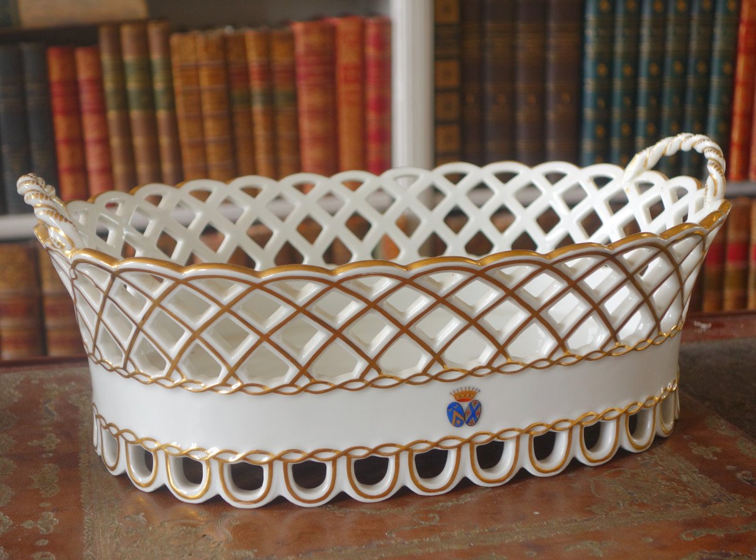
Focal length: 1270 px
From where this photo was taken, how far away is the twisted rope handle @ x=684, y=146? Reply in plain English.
From where the picture was taken, the twisted rope handle @ x=684, y=146 is about 57.7 cm away.
